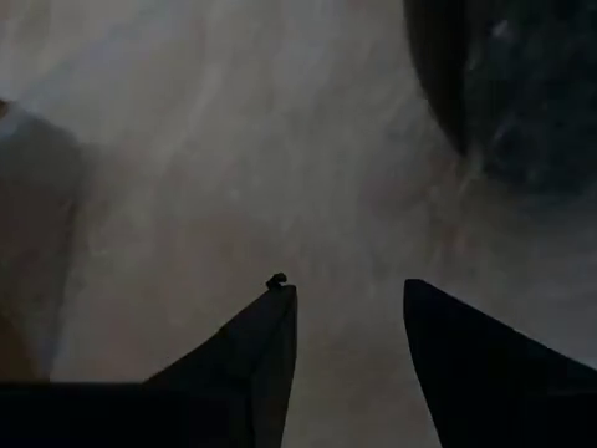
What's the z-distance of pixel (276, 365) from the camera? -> approximately 75 mm
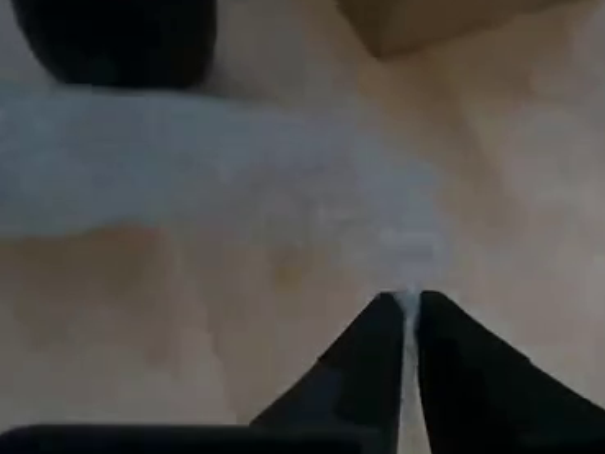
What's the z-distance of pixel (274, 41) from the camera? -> approximately 400 mm
